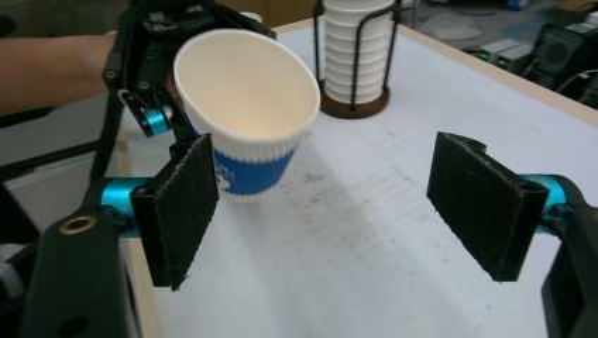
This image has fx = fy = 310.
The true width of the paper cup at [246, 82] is 0.07 m.
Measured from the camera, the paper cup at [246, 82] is 0.18 m away.
